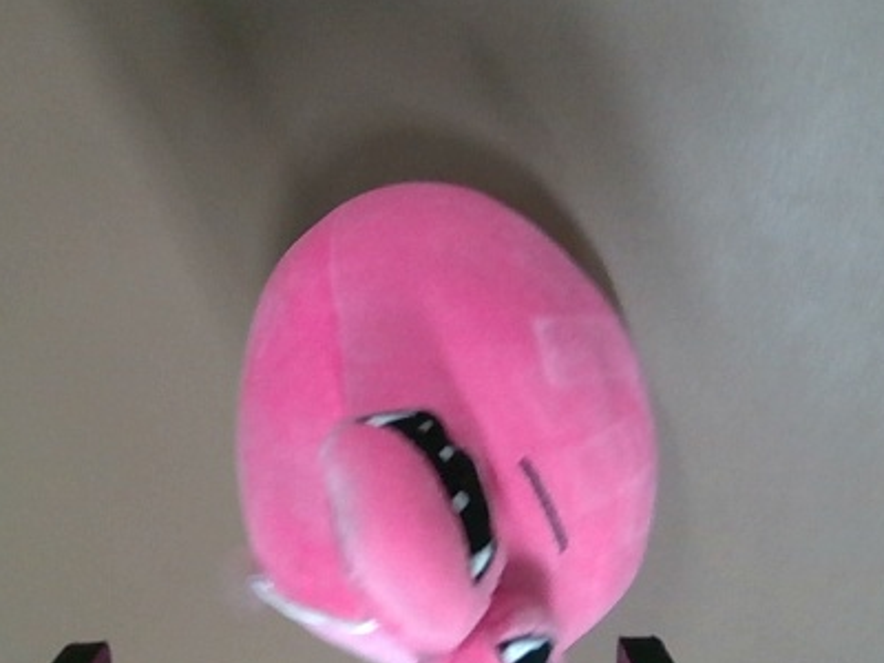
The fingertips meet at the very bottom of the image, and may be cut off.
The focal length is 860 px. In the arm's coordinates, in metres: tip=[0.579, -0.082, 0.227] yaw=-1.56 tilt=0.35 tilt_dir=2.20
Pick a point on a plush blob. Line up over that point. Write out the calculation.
Plush blob: pixel (445, 438)
Spot straight below the gripper: (423, 546)
Offset right in the image ≈ -0.003 m
Offset up in the image ≈ 0.012 m
Image right, in the arm's axes = (cos(yaw), sin(yaw)) = (cos(-1.56), sin(-1.56)) = (0.011, -1.000)
Image up, in the arm's axes = (-sin(yaw), cos(yaw)) = (1.000, 0.011)
Move = offset right * image right + offset up * image up = -0.003 * (0.011, -1.000) + 0.012 * (1.000, 0.011) = (0.012, 0.003) m
Target = tip + move = (0.579, -0.082) + (0.012, 0.003) = (0.591, -0.079) m
Distance to move = sqrt(0.012^2 + 0.003^2) = 0.012 m
Lined up to begin with (within 0.02 m)? 0.012 < 0.02, so yes
